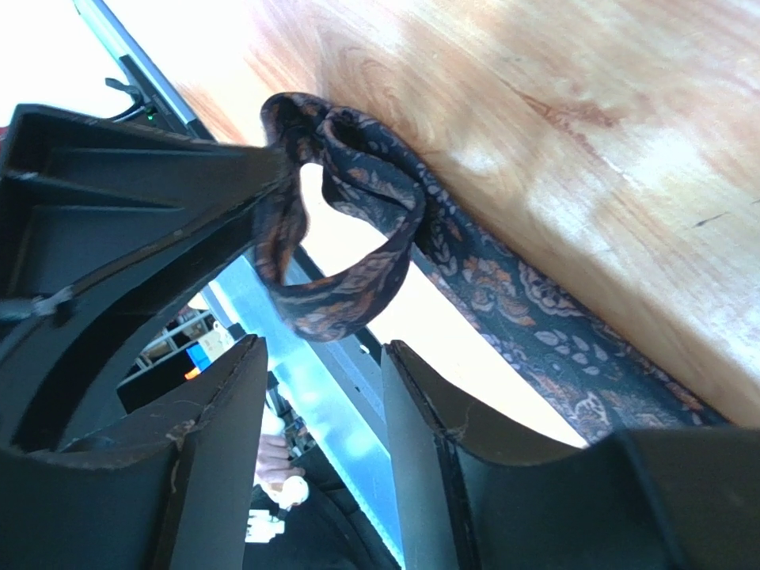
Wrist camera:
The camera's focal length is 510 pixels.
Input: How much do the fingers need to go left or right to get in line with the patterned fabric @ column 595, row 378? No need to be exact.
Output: Right: 7 centimetres.
